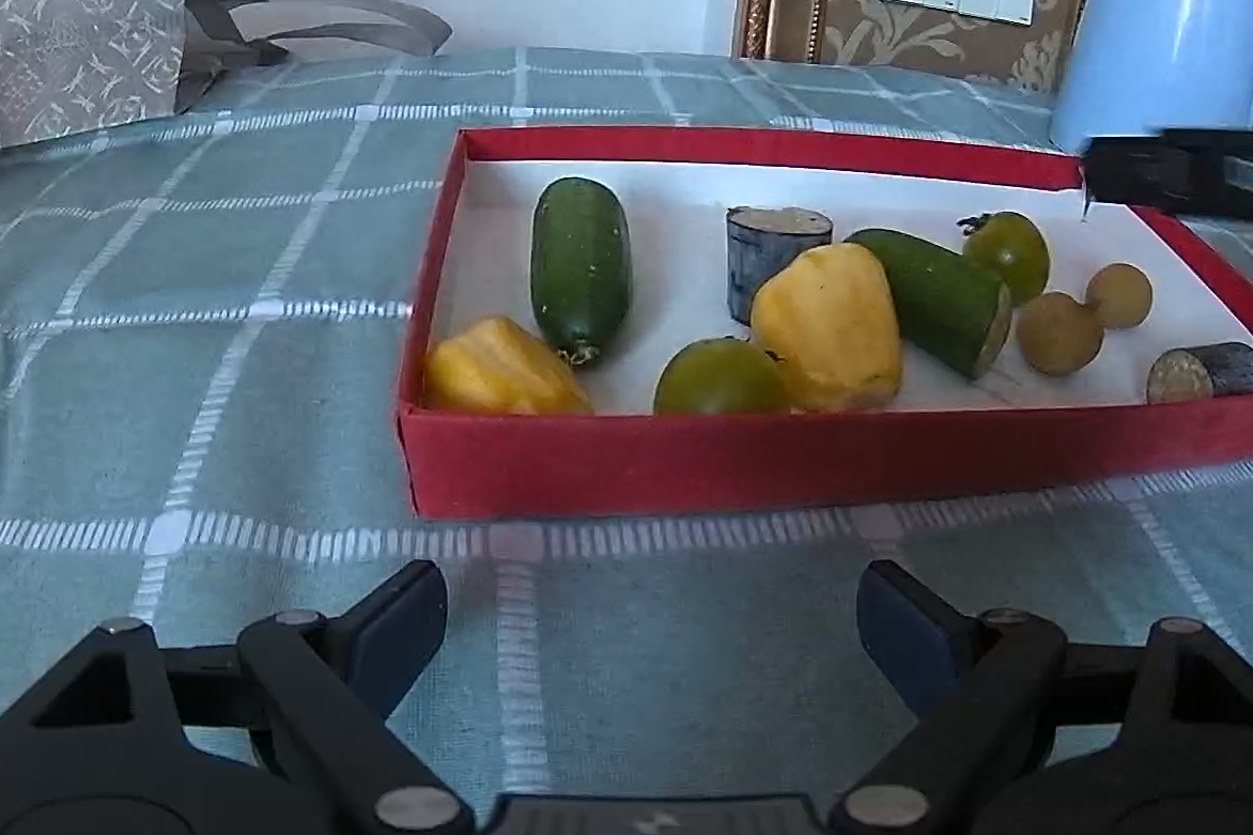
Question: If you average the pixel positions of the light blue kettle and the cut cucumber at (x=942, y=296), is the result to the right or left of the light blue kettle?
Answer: Left

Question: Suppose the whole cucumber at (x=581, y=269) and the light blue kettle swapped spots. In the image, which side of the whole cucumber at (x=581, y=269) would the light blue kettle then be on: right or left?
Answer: Left

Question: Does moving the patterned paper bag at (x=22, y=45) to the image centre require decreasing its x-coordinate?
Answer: No

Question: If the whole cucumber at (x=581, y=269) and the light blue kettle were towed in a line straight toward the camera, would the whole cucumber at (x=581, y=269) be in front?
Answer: Yes

